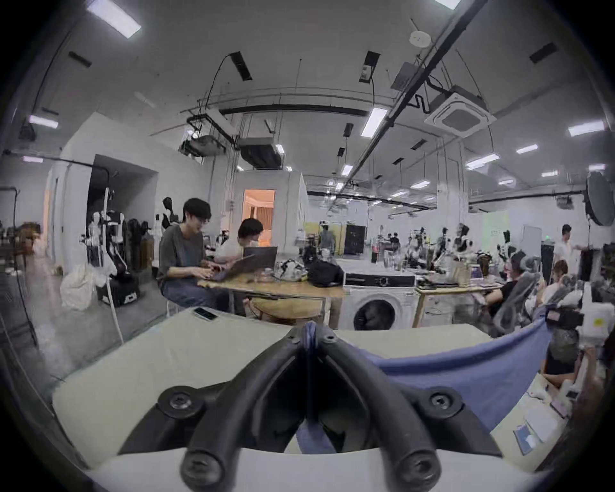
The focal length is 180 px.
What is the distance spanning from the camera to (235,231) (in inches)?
235.41

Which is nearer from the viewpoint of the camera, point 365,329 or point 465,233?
point 365,329

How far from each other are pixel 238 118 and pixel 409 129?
5988 mm

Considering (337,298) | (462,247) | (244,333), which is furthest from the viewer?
(462,247)

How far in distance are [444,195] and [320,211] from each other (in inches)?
203.41

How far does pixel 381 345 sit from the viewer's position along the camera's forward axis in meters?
0.815

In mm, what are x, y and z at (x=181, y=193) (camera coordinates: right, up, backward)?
(-3606, 1527, -4279)

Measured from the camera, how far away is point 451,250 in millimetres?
3845

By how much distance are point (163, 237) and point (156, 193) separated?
3601 millimetres

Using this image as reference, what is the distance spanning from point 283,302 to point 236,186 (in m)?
5.398

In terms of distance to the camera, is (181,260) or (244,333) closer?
(244,333)

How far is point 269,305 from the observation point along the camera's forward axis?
1.588 m

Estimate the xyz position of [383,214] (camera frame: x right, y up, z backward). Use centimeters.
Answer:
(345.1, 148.6, -779.8)

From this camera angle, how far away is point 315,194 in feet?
26.087

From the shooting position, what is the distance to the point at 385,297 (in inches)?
49.02

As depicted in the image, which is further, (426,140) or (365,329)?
(426,140)

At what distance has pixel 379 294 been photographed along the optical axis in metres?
1.240

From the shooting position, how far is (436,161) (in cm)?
543.3

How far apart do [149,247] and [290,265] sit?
13.446 feet

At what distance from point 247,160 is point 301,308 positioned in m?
5.077

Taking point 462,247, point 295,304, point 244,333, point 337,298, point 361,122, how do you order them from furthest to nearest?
1. point 361,122
2. point 462,247
3. point 295,304
4. point 337,298
5. point 244,333

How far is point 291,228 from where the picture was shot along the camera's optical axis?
19.978 feet

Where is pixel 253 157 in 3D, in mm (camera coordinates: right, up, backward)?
(-1621, 2663, -4881)
